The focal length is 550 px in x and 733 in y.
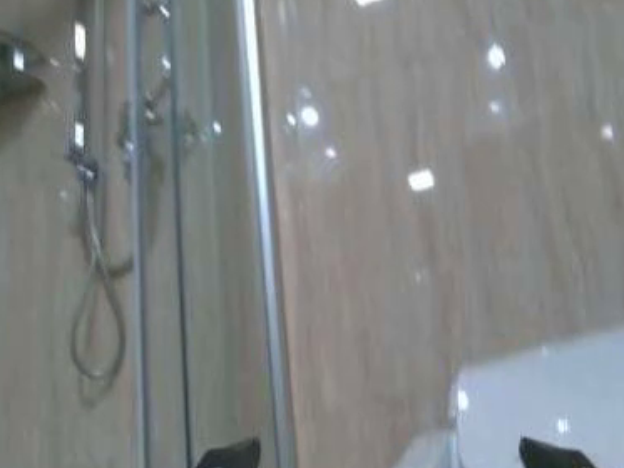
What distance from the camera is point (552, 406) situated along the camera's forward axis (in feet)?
2.125

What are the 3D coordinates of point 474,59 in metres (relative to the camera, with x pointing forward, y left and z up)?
(1.320, -0.400, 0.321)

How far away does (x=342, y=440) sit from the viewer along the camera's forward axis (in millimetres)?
1211

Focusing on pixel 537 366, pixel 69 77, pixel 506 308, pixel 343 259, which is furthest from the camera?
pixel 69 77

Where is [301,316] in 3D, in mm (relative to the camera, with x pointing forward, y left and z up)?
(1308, 21, -149)

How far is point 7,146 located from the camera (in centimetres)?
168.8

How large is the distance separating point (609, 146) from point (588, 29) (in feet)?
0.746

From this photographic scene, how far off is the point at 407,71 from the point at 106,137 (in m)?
0.852

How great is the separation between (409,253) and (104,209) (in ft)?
2.759

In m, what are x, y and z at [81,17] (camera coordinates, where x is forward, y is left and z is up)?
(1.709, 0.677, 0.479)

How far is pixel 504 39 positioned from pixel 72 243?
3.953 feet

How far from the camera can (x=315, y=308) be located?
1.302m

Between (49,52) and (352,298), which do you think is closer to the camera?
(352,298)

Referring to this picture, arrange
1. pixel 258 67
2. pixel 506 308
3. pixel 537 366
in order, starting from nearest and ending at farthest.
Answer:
pixel 537 366
pixel 506 308
pixel 258 67

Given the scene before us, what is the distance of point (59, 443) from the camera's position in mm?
1428

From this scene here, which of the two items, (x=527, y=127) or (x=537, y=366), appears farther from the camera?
(x=527, y=127)

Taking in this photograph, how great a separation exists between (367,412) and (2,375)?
0.999m

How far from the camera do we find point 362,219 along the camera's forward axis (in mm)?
1318

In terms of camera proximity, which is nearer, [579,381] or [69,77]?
[579,381]

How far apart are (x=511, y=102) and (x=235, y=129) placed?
68.0 centimetres

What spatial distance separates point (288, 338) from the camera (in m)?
1.306

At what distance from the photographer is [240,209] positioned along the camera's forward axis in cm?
138.4

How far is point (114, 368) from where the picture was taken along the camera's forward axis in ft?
4.683
